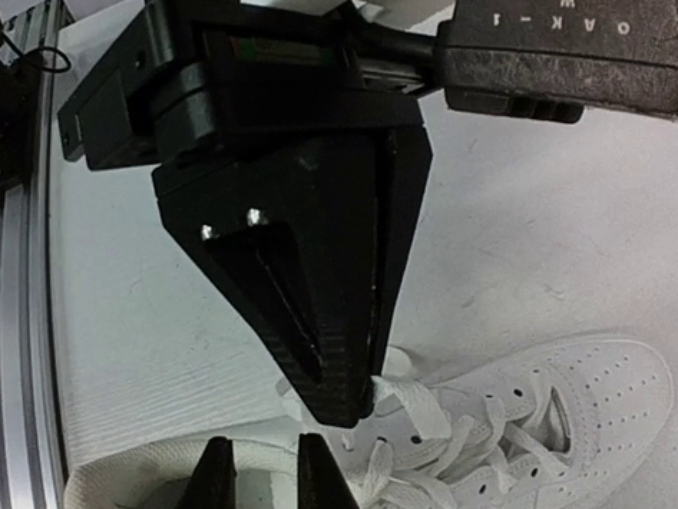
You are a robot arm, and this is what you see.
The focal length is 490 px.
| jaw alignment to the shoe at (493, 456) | Right: 8.5 centimetres, down: 7.1 centimetres |
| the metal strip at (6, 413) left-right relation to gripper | Left |
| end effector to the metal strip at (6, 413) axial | 13.4 centimetres |
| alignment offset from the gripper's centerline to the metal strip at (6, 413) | Left: 18.4 centimetres, down: 17.3 centimetres |
